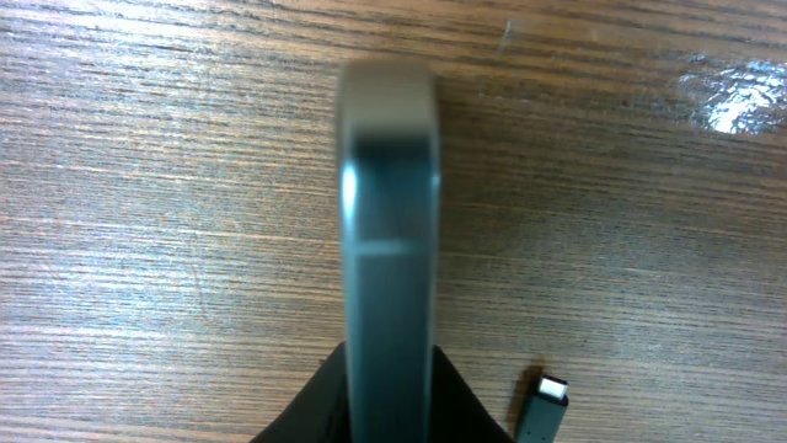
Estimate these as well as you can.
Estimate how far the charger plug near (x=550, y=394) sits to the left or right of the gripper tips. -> 2.0in to the right
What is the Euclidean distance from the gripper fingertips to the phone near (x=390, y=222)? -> about 2.1in
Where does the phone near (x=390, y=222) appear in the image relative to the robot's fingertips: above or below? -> above
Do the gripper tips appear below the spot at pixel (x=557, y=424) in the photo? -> no
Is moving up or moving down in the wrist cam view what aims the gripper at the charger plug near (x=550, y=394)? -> down
